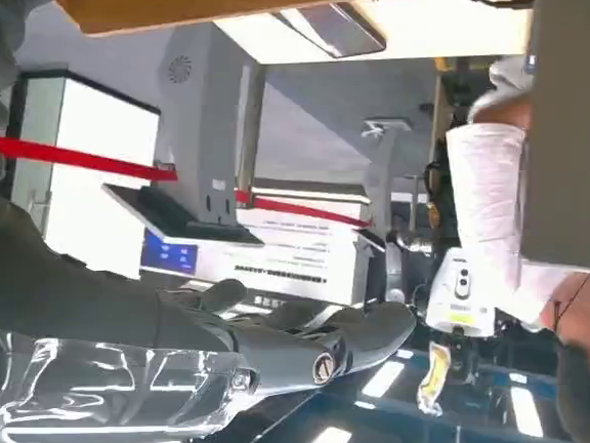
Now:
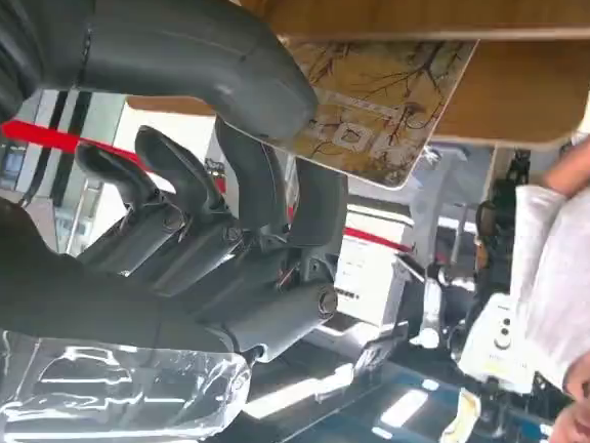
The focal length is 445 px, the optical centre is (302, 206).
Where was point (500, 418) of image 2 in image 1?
[469, 365]
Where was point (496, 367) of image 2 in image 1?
[459, 317]
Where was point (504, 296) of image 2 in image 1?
[458, 249]
